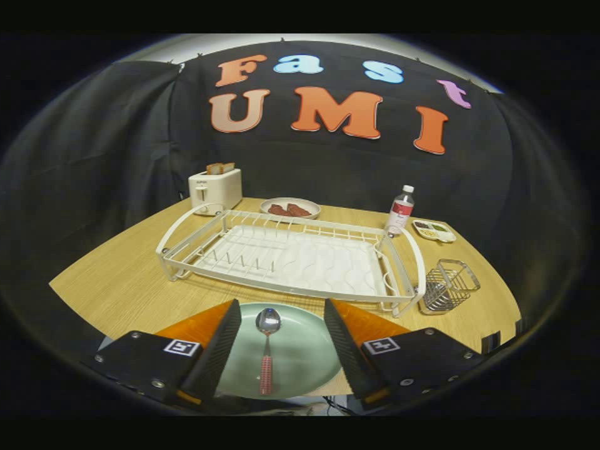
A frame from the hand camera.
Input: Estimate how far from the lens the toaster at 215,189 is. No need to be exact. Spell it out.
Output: Fifty-eight centimetres.
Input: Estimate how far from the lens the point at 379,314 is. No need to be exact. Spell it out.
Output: Twenty-nine centimetres.
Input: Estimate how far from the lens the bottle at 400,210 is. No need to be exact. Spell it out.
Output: Fifty-three centimetres.
